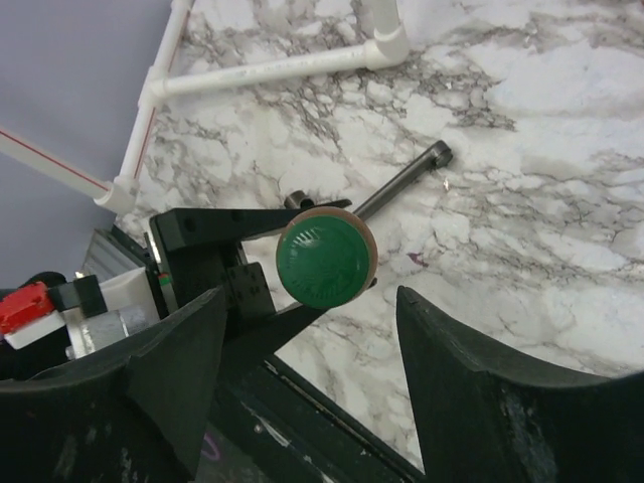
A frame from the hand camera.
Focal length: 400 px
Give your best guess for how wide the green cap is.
For the green cap, the width is 40 millimeters.
